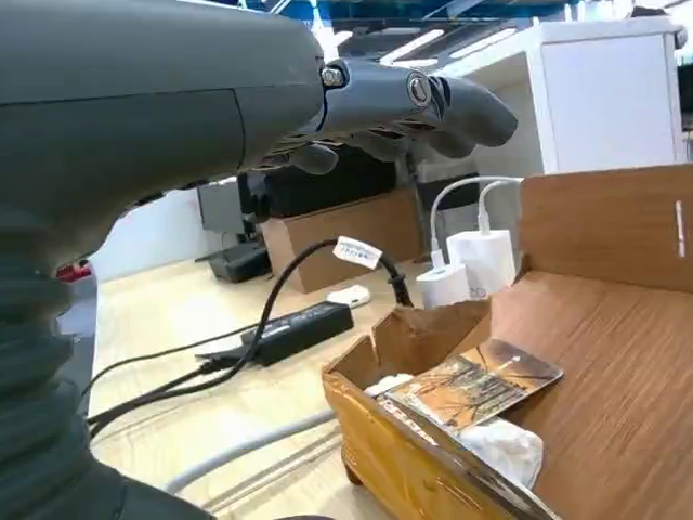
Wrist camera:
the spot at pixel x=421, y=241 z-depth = 71.2 centimeters
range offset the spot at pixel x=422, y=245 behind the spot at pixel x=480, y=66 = 28.9 centimeters
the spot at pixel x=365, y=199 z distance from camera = 69.1 centimeters
